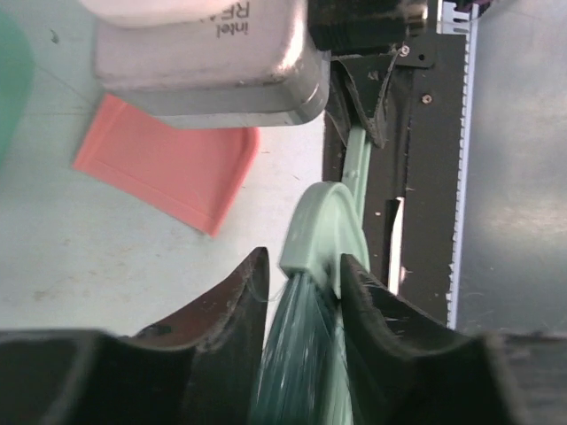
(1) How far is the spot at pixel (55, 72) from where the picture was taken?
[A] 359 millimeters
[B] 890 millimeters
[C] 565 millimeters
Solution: A
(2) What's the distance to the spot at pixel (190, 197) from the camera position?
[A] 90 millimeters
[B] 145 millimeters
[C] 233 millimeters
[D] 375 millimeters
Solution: D
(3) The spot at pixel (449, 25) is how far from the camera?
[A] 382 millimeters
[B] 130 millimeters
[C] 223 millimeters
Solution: A
